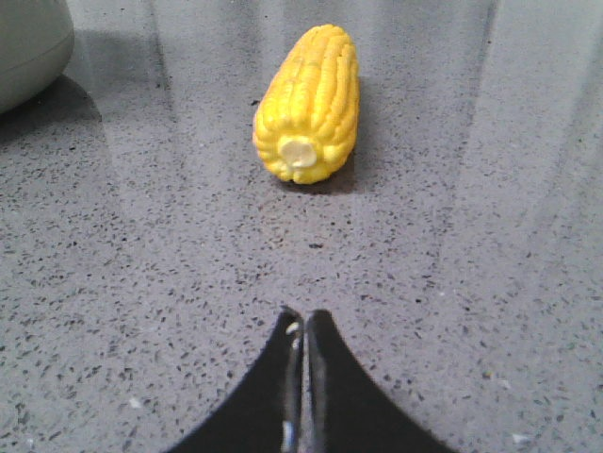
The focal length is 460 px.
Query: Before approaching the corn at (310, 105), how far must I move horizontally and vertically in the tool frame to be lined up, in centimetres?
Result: 0.3 centimetres right and 4.4 centimetres up
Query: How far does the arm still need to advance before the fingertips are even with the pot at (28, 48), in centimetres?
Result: approximately 20.5 centimetres
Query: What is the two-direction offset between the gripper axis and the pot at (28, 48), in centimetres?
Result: 16.6 centimetres left and 6.7 centimetres up
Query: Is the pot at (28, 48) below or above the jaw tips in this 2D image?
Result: above
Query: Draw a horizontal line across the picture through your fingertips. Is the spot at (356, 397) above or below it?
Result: below
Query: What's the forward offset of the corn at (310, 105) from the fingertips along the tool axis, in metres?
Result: approximately 0.121 metres
